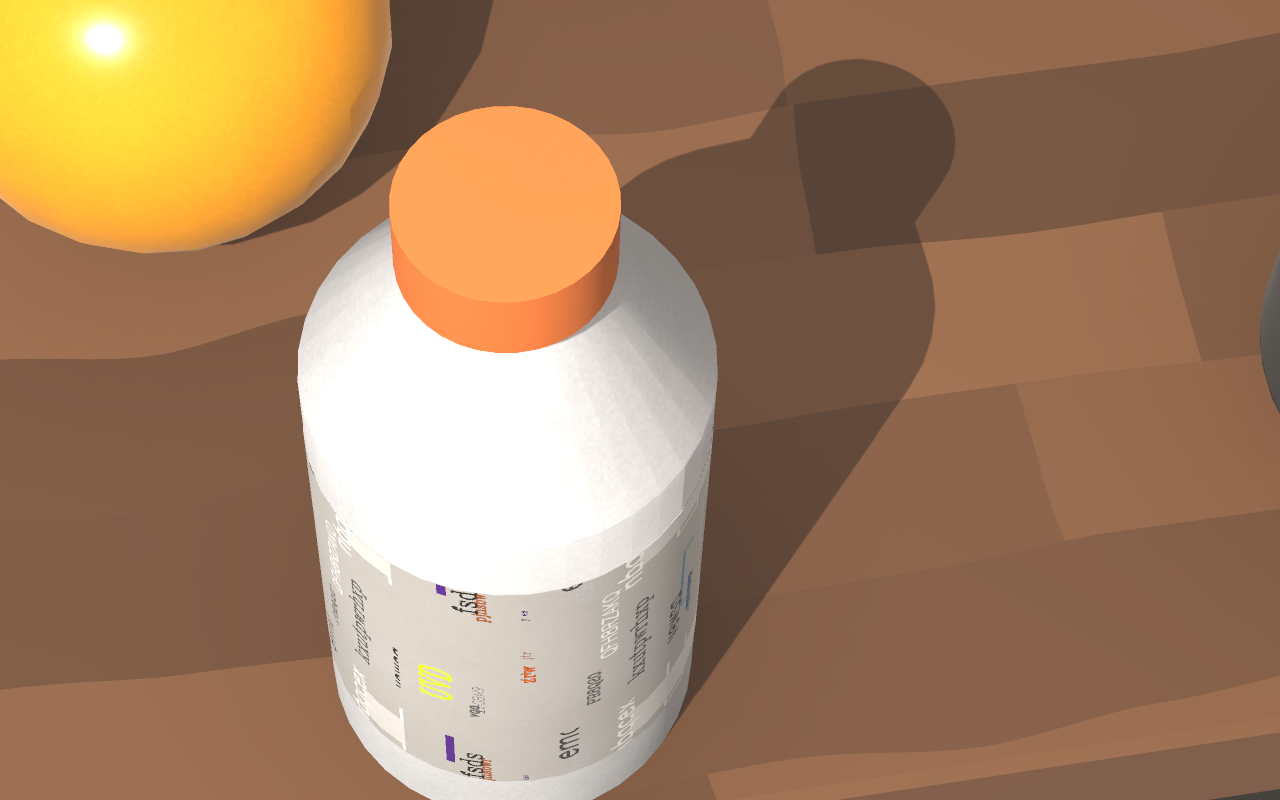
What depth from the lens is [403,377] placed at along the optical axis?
459 millimetres

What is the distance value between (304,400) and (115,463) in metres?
0.112

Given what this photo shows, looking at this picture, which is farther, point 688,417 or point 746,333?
point 746,333

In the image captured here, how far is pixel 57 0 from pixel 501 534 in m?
0.133

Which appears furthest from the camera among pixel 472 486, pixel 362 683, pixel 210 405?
pixel 210 405

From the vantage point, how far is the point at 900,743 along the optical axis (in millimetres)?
558

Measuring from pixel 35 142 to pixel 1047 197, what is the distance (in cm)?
17.9

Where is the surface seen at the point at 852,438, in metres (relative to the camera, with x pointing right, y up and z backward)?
(0.036, -0.007, -0.585)

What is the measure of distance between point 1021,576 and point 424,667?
0.385 feet

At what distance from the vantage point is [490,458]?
45.9 cm

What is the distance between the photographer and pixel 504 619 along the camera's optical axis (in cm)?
48.6

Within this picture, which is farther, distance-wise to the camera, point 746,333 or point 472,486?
point 746,333

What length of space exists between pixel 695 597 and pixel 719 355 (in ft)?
0.240

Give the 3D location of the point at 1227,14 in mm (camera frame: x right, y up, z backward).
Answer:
(108, 71, -630)

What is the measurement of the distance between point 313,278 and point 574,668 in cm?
12.1

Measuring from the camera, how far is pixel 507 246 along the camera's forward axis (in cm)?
44.1

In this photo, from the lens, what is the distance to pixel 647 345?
18.30 inches

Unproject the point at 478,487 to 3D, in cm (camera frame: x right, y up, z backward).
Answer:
(-2.2, -1.2, -46.2)

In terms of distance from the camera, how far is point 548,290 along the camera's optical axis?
0.438 m

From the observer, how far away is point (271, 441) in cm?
58.2

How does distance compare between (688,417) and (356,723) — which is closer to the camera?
(688,417)

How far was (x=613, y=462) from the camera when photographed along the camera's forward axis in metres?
0.465

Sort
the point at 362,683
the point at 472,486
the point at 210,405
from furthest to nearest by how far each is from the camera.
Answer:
the point at 210,405 → the point at 362,683 → the point at 472,486
